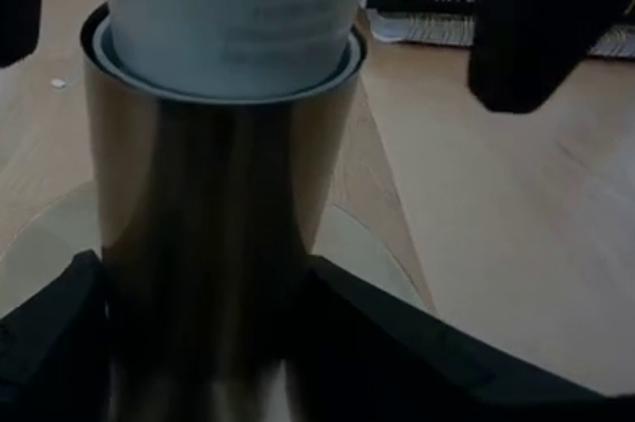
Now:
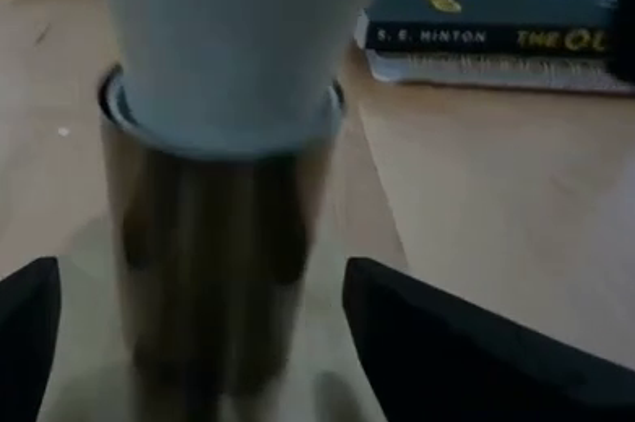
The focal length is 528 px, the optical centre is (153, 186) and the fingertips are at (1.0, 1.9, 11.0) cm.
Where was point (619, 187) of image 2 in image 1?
[622, 153]
